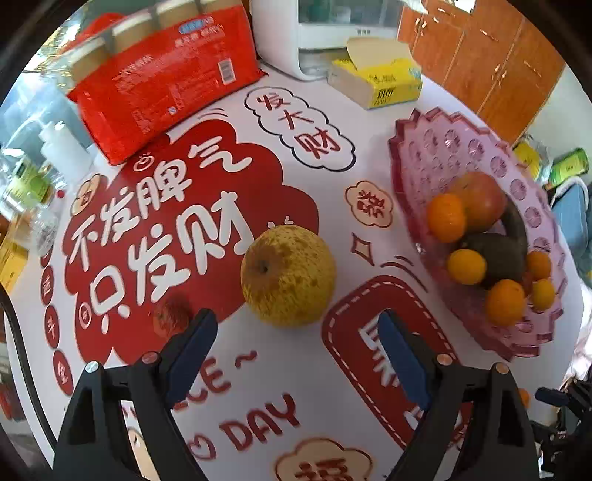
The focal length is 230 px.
What's the depth to pixel x=480, y=262? -> about 0.142 meters
Which is the closer of the two, pixel x=171, y=90 or pixel x=158, y=144? -> pixel x=171, y=90
Of pixel x=338, y=366 and pixel x=210, y=223, which has the smaller depth? -> pixel x=338, y=366
Tell me how far into the scene pixel x=339, y=326 sits, measured from the camera. -> about 0.177 meters
